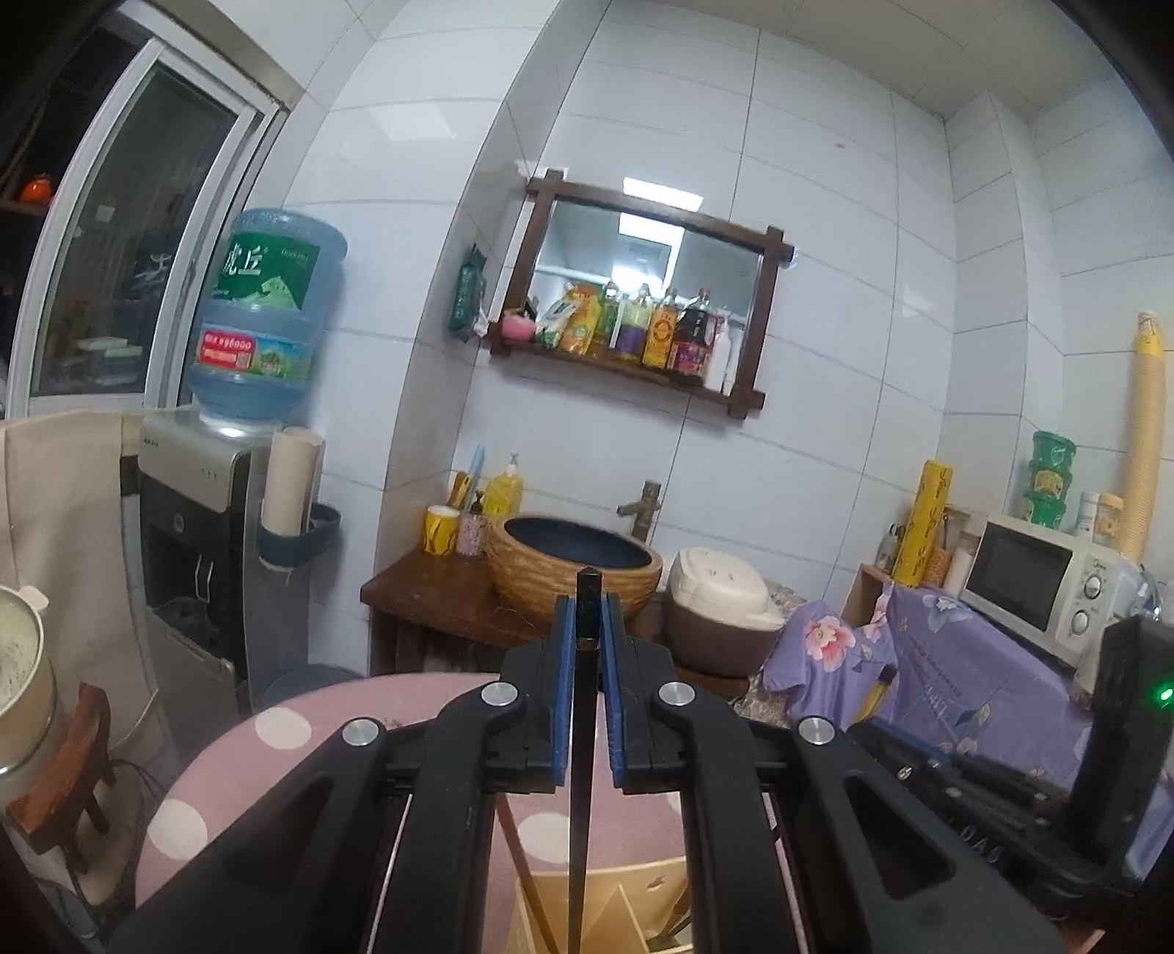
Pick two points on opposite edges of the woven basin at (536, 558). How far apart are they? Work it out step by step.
Actual span ≈ 34.5 cm
Edge pixels: (488, 563), (658, 582)
Span in pixels = √((658 - 488)² + (582 - 563)²) = 171 px
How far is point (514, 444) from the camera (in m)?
1.210
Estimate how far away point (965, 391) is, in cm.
104.1
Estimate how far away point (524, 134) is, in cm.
89.0
